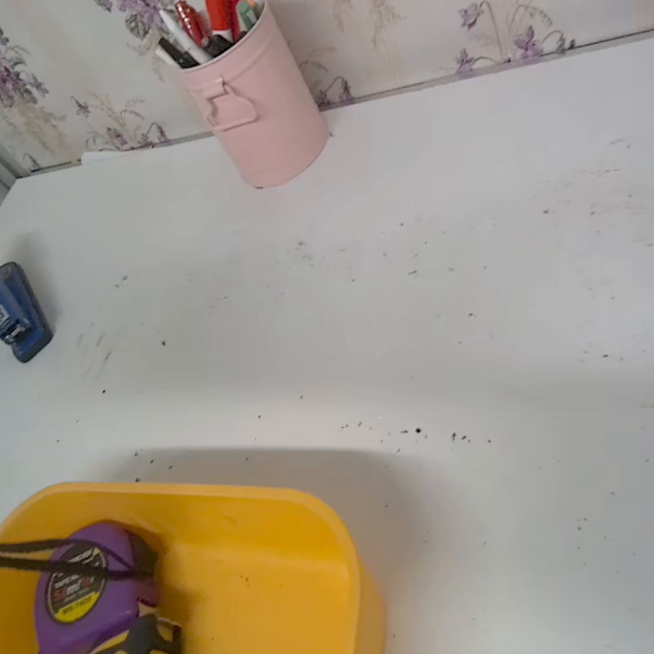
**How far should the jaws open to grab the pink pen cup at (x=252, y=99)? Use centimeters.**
Best guess: 8.6 centimeters.

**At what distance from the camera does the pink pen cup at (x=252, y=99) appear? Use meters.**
Somewhere near 0.483 meters.

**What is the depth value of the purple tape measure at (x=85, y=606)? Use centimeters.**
Roughly 34.3 centimeters from the viewpoint.

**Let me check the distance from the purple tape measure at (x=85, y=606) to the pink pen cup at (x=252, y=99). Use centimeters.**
My estimate is 36.2 centimeters.

